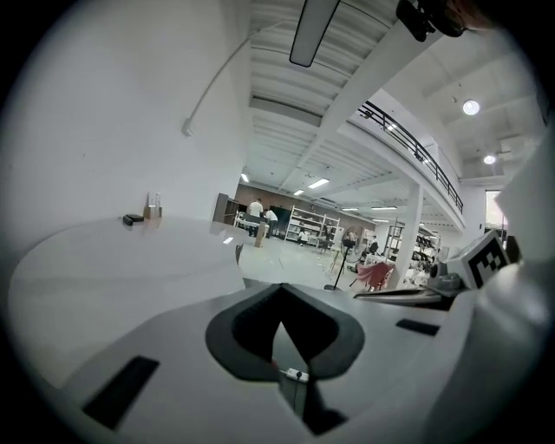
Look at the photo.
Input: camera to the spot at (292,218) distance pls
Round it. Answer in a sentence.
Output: The depth of the spot at (292,218) is 432 cm.
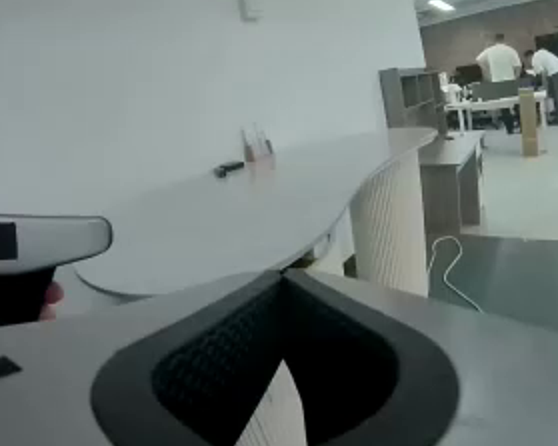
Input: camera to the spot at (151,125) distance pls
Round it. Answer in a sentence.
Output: The depth of the spot at (151,125) is 79 cm.
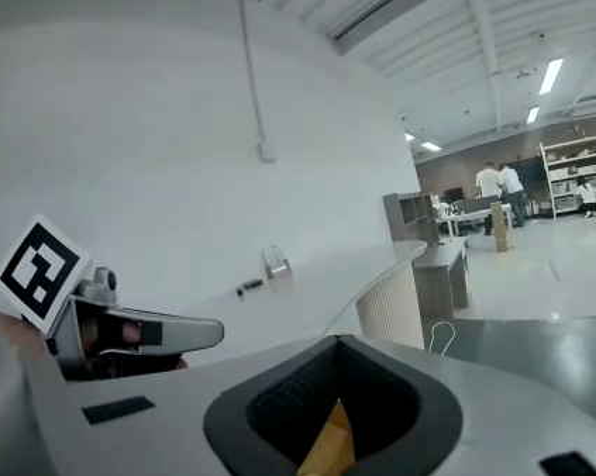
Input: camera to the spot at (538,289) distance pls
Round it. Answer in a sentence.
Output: The depth of the spot at (538,289) is 115 cm.
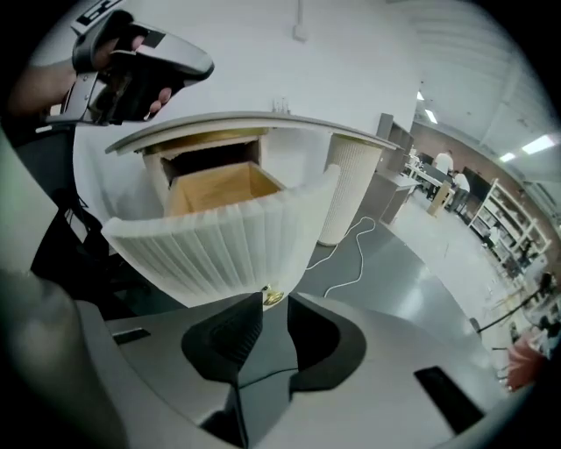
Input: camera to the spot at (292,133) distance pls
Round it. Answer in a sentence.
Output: The depth of the spot at (292,133) is 70 cm.
